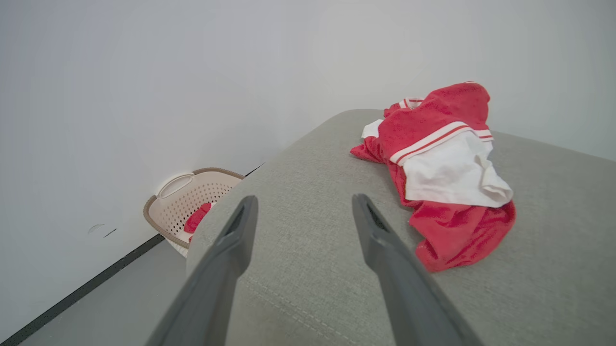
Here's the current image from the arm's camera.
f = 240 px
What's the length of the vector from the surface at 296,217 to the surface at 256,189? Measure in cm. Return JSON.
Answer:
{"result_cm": 7.9}
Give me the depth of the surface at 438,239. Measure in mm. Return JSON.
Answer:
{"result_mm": 205}
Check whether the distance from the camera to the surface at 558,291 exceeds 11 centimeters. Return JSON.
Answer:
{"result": true}
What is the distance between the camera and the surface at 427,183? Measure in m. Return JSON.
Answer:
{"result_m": 0.256}
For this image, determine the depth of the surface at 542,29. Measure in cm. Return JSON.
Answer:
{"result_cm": 44.6}
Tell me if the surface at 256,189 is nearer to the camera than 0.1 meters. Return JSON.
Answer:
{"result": false}
